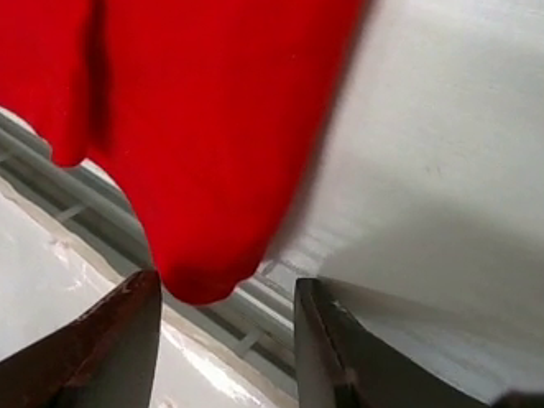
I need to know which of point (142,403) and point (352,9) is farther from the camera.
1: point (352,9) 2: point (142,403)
2: point (142,403)
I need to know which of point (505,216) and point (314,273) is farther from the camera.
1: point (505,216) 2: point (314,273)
2: point (314,273)
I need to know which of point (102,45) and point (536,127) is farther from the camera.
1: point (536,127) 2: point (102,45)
2: point (102,45)
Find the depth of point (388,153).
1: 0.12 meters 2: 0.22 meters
1: 0.12 meters
